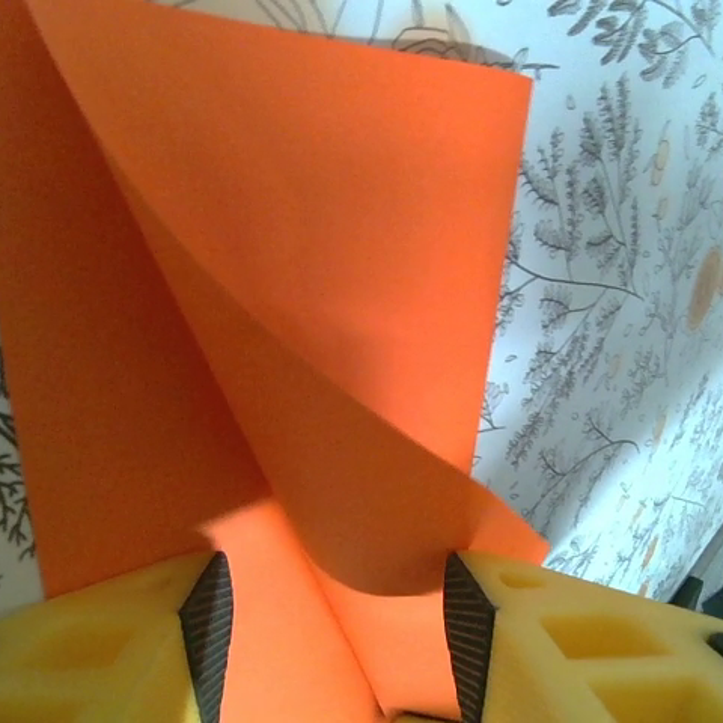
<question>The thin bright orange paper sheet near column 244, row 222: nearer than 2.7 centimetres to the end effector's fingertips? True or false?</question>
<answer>false</answer>
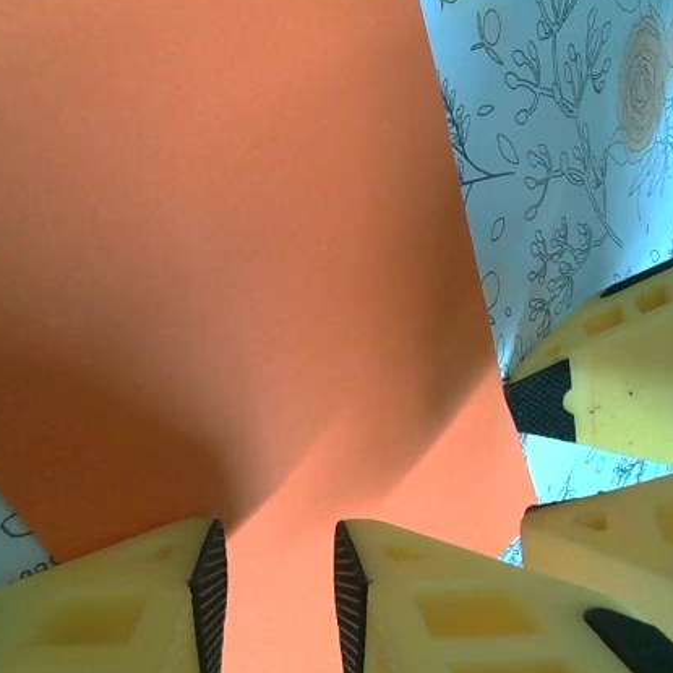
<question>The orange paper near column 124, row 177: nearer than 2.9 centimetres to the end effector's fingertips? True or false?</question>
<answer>false</answer>
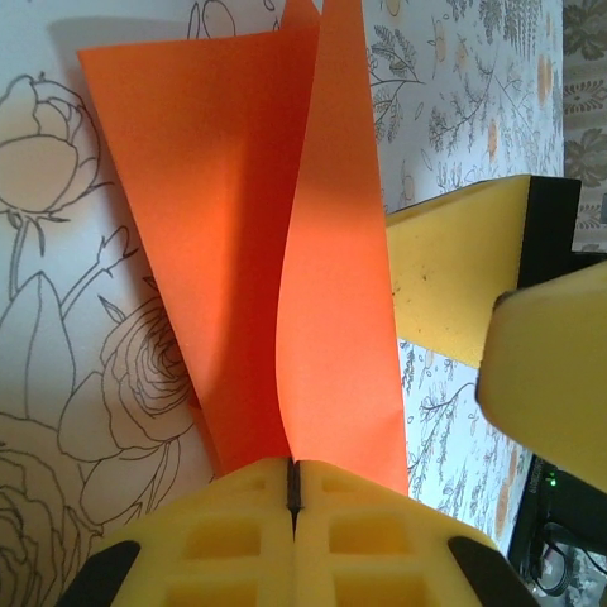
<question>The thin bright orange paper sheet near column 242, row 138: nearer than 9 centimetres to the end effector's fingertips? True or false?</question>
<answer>true</answer>
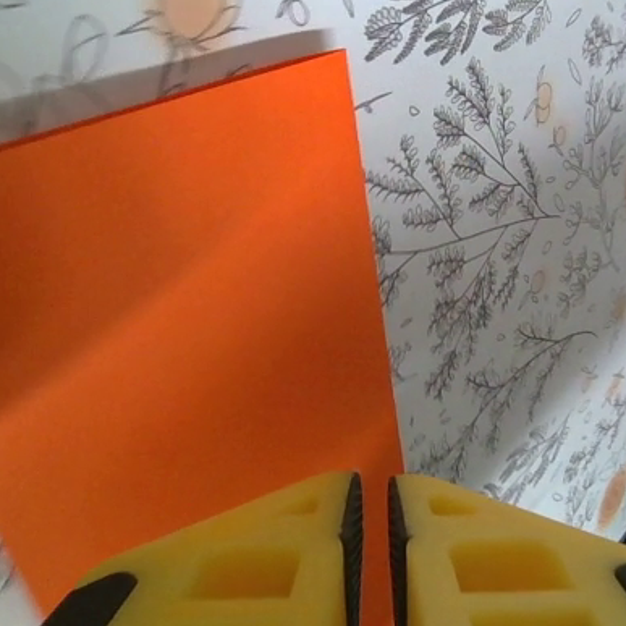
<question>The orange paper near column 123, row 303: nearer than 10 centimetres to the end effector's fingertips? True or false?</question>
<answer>true</answer>
